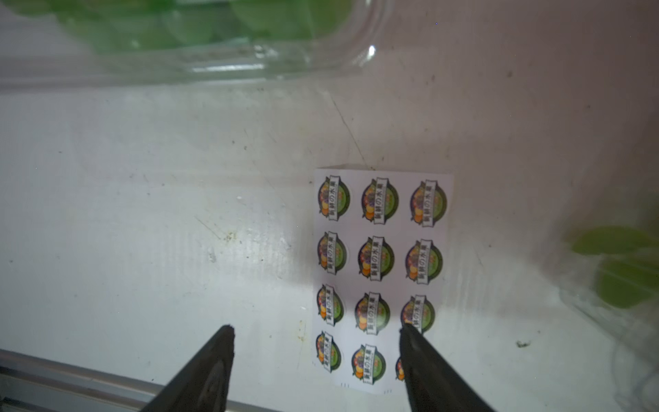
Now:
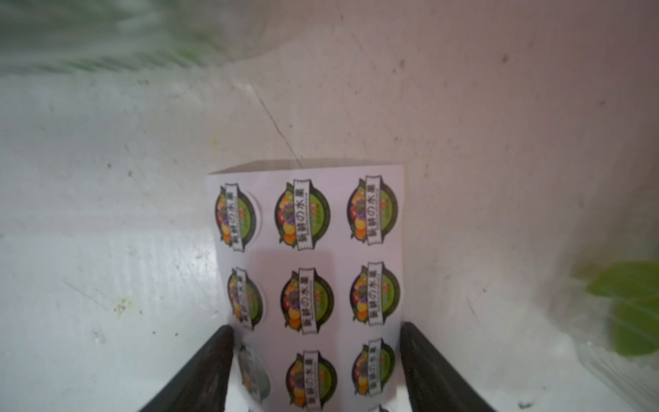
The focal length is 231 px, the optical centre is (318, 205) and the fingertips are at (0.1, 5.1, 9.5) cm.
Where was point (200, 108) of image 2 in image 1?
[294, 106]
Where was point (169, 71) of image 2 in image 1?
[276, 82]
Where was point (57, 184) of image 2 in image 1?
[200, 153]
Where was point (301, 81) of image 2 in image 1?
[362, 89]
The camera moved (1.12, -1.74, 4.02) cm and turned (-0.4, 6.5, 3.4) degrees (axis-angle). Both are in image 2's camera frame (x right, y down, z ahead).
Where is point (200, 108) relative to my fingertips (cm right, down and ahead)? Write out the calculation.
Match in image 1: (294, 106)
Lens distortion: small
With the camera's turn undone = (294, 106) rotated by (0.4, -6.5, -3.4) degrees = (261, 105)
Disparity in x = 261 − 200 = 61 px
Pixels from centre = 261 − 318 = -57 px
Depth = (focal length × move right − pixels from centre × move ahead) / disparity = (231 × 1.12 − (-57) × 4.02) / 61 = (258.72 − (-229.14)) / 61 = 487.86 / 61 = 8.0 cm
Right of the camera ≈ -4.1 cm
Down from the camera ≈ -3.1 cm
From the fingertips = (right, down, depth) − fingertips = (-4.1, -3.1, 8.0) − (0.1, 5.1, 9.5) = (-4.2, -8.2, -1.5) cm
Between the fingers? no
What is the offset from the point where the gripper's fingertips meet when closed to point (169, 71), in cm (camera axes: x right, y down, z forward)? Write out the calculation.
Match in image 1: (276, 82)
Lens distortion: small
With the camera's turn undone = (276, 82) rotated by (0.4, -6.5, -3.4) degrees = (240, 80)
Disparity in x = 240 − 169 = 71 px
Pixels from centre = 240 − 318 = -78 px
Depth = (focal length × move right − pixels from centre × move ahead) / disparity = (231 × 1.12 − (-78) × 4.02) / 71 = (258.72 − (-313.56)) / 71 = 572.28 / 71 = 8.1 cm
Right of the camera ≈ -5.2 cm
Down from the camera ≈ -4.4 cm
From the fingertips = (right, down, depth) − fingertips = (-5.2, -4.4, 8.1) − (0.1, 5.1, 9.5) = (-5.3, -9.5, -1.4) cm
Between the fingers? no
